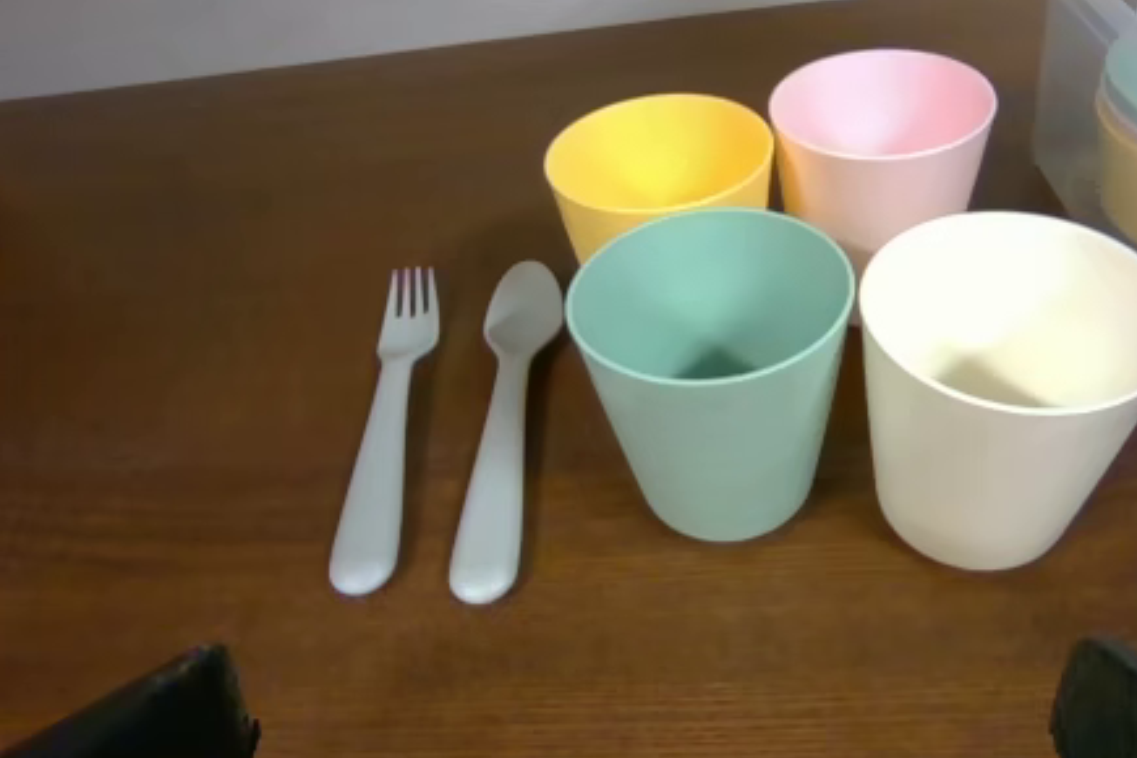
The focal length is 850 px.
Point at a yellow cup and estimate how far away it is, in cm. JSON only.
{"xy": [667, 152], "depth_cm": 32.0}
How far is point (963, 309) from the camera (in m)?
0.255
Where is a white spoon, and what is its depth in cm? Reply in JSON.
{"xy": [521, 320], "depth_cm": 35.3}
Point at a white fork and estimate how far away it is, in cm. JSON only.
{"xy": [372, 518], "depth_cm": 29.0}
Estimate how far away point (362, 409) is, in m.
0.338
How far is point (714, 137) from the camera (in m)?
0.309
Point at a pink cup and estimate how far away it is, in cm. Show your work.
Location: (882, 113)
Edges: (785, 198), (981, 76)
Size in the image = sqrt((981 - 785)**2 + (198 - 76)**2) = 231 px
Real size ~ 8.0 cm
Distance from the camera = focal length * real size / size in the image = 850 * 8.0 / 231 = 29.4 cm
